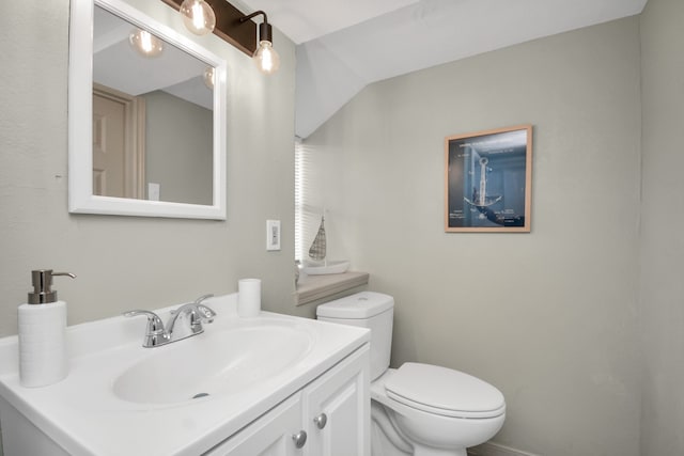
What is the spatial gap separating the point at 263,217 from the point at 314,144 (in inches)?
42.3

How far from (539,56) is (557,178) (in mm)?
616

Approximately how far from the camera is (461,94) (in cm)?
176

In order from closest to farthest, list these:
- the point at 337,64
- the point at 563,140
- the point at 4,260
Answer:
the point at 4,260
the point at 563,140
the point at 337,64

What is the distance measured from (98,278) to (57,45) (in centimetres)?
54

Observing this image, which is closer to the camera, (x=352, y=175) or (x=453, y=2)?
(x=453, y=2)

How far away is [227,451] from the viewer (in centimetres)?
50

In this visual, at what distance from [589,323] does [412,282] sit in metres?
0.85

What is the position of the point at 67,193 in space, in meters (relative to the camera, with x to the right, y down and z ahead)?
(-0.62, -0.08, 0.73)

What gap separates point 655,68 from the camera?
1.23 meters

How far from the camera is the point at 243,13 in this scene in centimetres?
116

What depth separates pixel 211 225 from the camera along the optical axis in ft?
3.49

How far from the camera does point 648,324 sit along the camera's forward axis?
129 cm

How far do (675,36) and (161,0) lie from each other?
5.39 feet

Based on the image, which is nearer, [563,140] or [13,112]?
[13,112]

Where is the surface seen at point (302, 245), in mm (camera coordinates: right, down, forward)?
(-270, 119, 2219)

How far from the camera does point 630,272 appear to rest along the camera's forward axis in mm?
1392

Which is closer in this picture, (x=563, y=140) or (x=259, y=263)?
(x=259, y=263)

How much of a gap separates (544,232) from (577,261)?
0.19 meters

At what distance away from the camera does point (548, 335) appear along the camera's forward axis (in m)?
1.55

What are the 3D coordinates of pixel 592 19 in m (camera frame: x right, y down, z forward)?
(1.13, -0.94, 1.44)

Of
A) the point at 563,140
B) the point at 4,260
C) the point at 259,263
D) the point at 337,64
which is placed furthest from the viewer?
the point at 337,64

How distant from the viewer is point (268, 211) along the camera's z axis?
4.21ft
